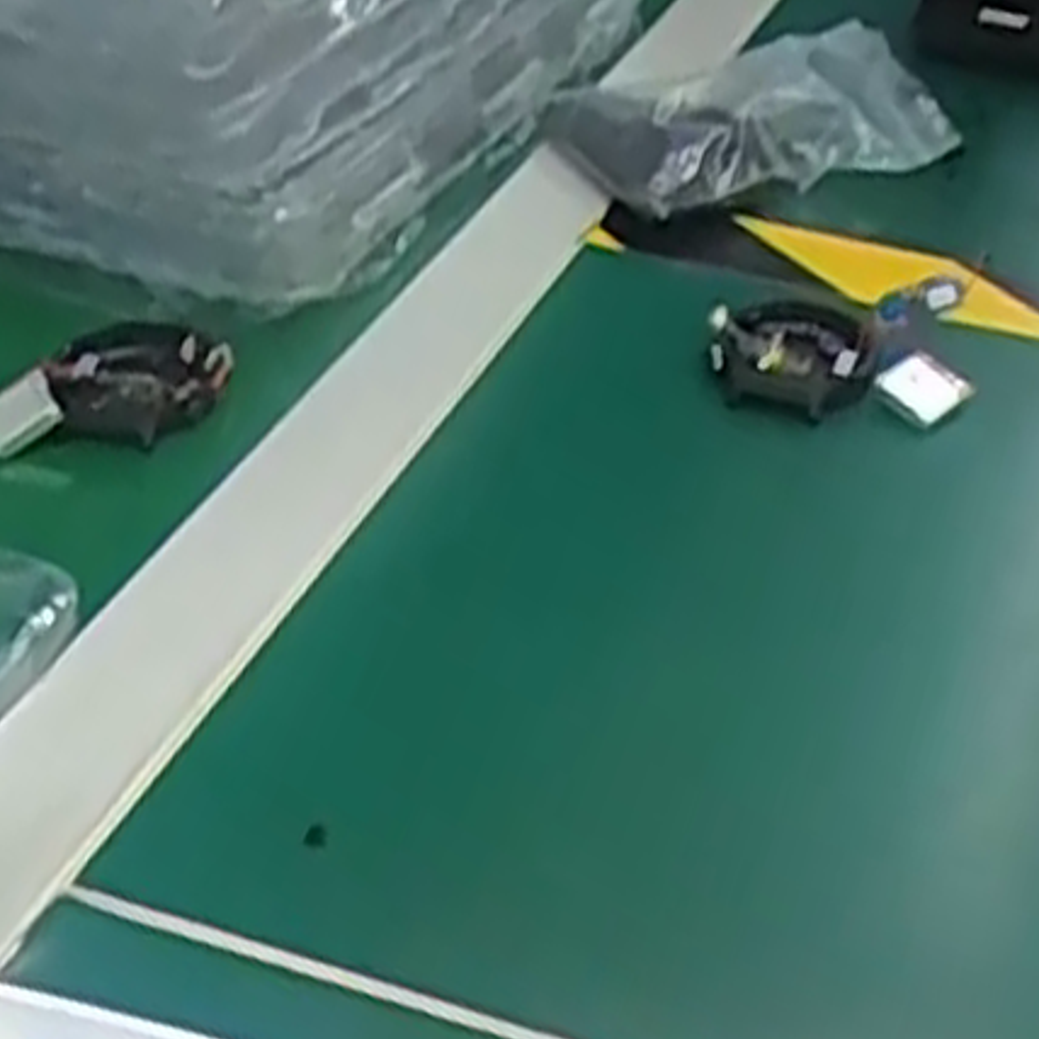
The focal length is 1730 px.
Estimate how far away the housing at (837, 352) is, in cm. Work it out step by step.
Endpoints: (707, 317), (963, 300)
True span ≈ 7.7 cm
Apparent span = √((963 − 707)² + (317 − 300)²) = 257 px
Depth = focal length × true span ÷ apparent span = 1730 × 7.7 ÷ 257 = 51.8 cm
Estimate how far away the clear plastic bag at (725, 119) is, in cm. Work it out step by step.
Endpoints: (573, 161), (924, 84)
True span ≈ 13.3 cm
Apparent span = √((924 − 573)² + (161 − 84)²) = 359 px
Depth = focal length × true span ÷ apparent span = 1730 × 13.3 ÷ 359 = 64.1 cm
